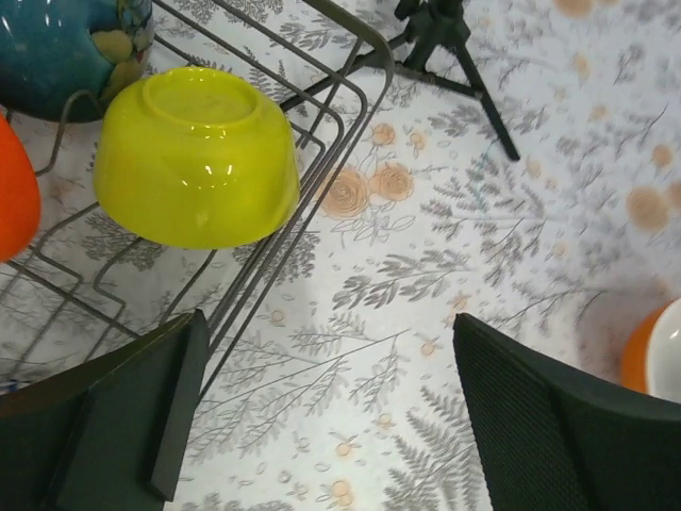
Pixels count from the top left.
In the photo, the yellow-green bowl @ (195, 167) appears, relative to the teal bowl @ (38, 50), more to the right.
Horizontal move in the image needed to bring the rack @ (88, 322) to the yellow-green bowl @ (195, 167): right.
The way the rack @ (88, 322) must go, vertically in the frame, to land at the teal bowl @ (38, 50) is up.
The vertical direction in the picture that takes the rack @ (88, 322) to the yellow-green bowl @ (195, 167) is up.
